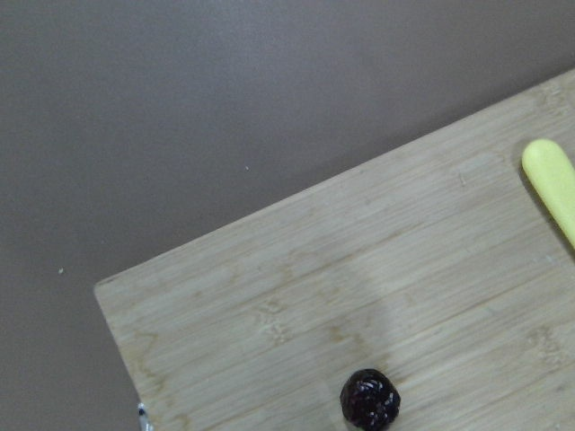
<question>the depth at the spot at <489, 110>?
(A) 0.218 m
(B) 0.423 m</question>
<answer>A</answer>
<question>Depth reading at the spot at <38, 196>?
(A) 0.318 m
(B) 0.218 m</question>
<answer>B</answer>
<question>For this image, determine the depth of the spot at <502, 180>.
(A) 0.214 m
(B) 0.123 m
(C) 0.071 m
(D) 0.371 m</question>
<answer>A</answer>
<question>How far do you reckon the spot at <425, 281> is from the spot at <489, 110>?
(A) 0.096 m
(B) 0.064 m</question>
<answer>A</answer>
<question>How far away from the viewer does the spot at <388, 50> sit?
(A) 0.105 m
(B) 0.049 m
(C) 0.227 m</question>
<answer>C</answer>
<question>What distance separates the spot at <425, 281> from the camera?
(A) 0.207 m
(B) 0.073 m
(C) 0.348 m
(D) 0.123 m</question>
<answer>A</answer>
